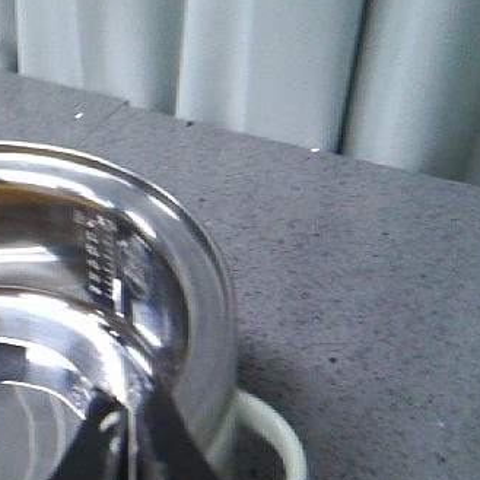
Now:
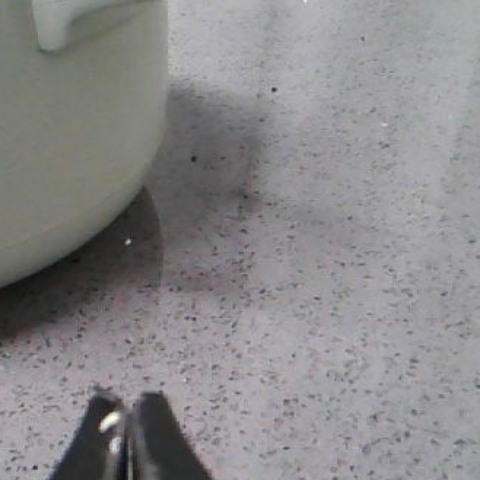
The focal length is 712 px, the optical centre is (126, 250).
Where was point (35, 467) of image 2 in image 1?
out of view
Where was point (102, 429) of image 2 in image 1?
on the gripper
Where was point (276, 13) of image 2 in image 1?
[336, 232]
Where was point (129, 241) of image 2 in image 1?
out of view
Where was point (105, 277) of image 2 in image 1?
out of view
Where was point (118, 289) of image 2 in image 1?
out of view
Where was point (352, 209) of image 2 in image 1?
out of view
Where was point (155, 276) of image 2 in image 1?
out of view
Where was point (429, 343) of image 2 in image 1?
out of view
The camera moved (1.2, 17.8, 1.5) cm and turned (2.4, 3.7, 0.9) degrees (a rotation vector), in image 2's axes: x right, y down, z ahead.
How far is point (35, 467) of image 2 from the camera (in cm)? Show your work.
Same point in image 1: out of view, so can't triangulate
Depth ≈ 20.7 cm
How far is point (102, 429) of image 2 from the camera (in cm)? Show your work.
Same point in image 1: it moves with the camera, so can't triangulate
Depth ≈ 9.9 cm
